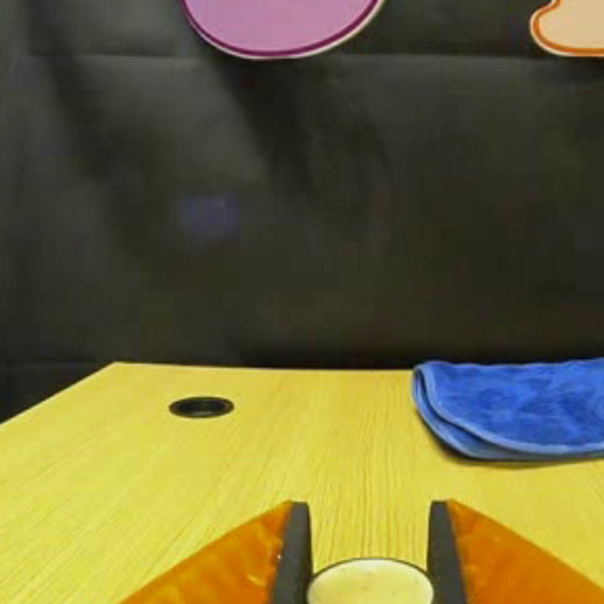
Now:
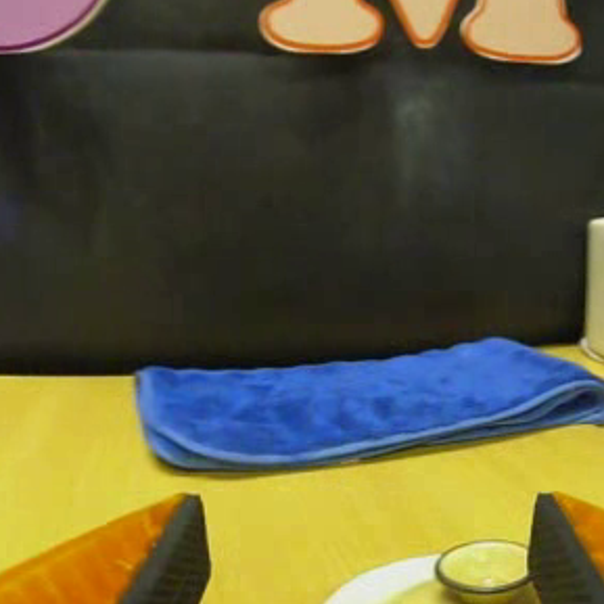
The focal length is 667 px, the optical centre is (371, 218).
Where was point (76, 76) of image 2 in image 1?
[348, 80]
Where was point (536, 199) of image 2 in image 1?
out of view
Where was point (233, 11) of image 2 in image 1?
[497, 16]
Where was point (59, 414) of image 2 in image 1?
[336, 407]
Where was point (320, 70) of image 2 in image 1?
[584, 72]
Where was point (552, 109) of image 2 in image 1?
out of view
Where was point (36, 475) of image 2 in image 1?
[327, 463]
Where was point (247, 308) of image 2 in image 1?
[517, 305]
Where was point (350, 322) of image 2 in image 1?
out of view
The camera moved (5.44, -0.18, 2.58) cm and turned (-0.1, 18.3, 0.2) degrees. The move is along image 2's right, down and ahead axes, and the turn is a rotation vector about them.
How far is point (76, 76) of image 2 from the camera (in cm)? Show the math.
In image 1: (348, 80)
Lens distortion: too large to triangulate
Estimated depth ≈ 56.3 cm
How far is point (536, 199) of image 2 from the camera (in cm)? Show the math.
In image 1: out of view, so can't triangulate
Estimated depth ≈ 66.5 cm
